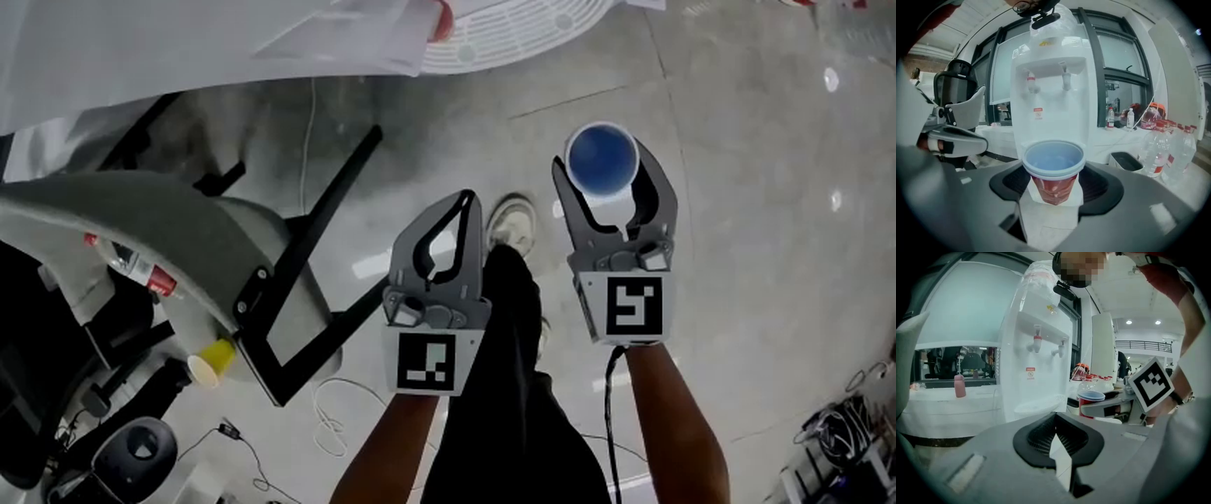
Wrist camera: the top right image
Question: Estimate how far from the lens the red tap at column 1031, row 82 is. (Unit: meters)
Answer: 0.204 m

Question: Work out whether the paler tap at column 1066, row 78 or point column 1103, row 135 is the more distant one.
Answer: Point column 1103, row 135

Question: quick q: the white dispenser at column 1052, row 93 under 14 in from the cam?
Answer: Yes

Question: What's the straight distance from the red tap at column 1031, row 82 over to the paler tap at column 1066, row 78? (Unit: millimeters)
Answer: 105 mm

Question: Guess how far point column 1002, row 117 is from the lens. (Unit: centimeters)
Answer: 116.3 cm

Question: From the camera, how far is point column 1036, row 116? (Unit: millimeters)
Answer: 270 mm

